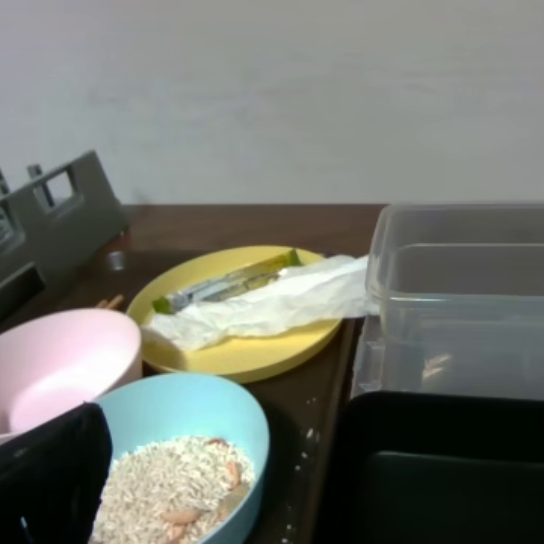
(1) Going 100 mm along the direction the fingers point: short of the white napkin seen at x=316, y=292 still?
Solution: Yes.
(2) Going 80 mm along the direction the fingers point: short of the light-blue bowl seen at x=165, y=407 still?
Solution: Yes.
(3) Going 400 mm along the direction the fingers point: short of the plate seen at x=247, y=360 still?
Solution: No.
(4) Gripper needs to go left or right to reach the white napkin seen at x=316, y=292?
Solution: Left.
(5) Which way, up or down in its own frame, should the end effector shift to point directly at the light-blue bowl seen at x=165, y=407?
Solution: Down.
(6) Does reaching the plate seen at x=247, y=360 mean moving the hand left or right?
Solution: Left.
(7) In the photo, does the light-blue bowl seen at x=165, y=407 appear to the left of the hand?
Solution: Yes.
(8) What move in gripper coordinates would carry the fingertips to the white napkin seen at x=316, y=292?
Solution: Left by 24 mm, then down by 106 mm, then forward by 274 mm.
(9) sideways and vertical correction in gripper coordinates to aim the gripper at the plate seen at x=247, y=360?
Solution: Left by 75 mm, then down by 145 mm.
